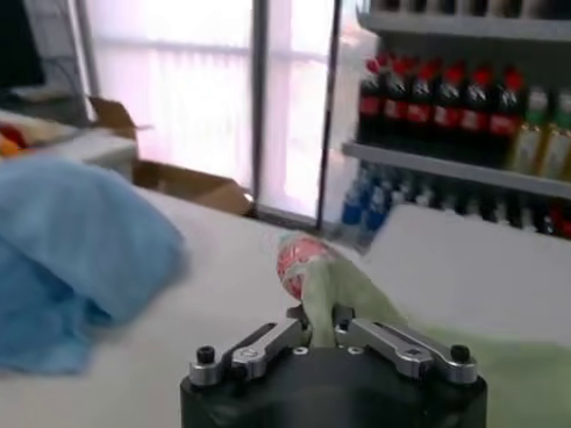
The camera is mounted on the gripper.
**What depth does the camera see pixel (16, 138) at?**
78.1 centimeters

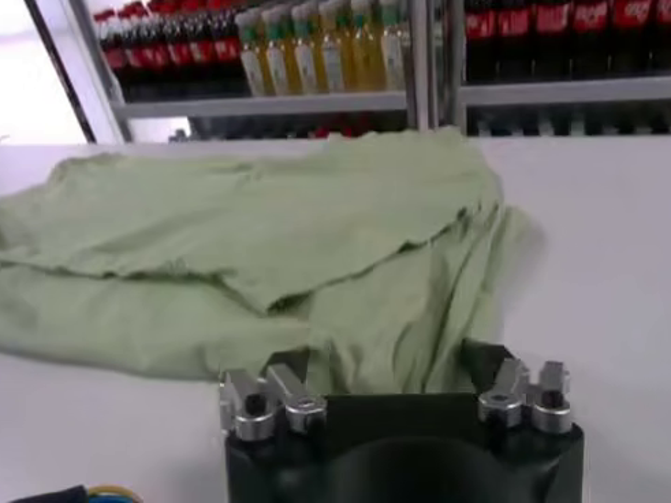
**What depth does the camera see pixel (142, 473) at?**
23.1 centimeters

